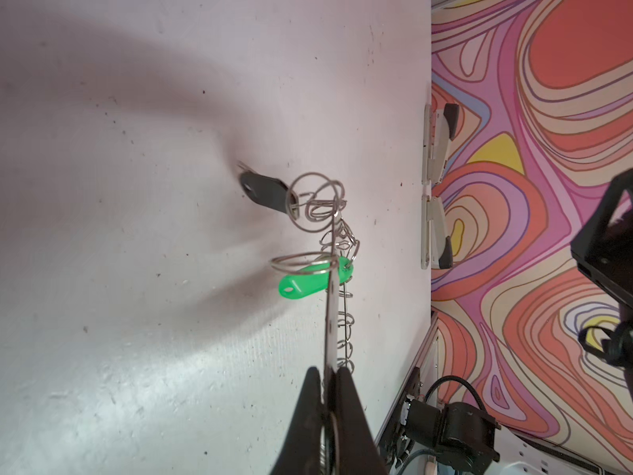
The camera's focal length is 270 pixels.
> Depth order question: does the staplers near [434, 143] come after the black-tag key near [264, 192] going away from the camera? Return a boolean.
true
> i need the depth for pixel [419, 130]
around 51.3 centimeters
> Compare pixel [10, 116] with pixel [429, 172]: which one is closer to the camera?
pixel [10, 116]
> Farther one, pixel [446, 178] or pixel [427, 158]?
pixel [446, 178]
